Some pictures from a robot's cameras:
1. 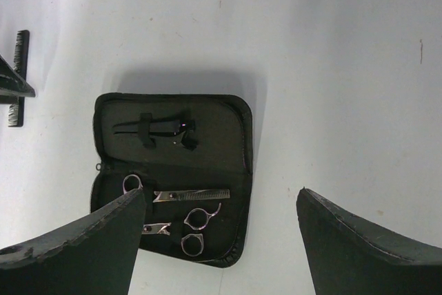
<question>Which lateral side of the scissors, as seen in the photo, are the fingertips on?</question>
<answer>right</answer>
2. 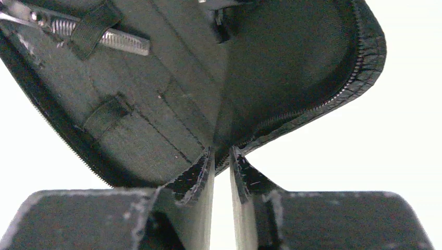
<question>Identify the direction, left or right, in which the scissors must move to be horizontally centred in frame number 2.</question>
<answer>right</answer>
